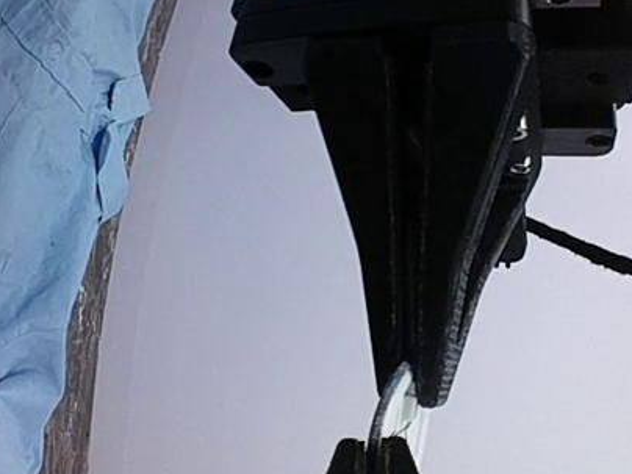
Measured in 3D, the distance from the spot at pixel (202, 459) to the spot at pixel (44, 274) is 14 inches.
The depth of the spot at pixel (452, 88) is 4 inches.
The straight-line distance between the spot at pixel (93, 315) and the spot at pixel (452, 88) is 22 inches.
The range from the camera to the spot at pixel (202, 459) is 24 inches.
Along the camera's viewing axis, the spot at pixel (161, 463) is 24 inches out.
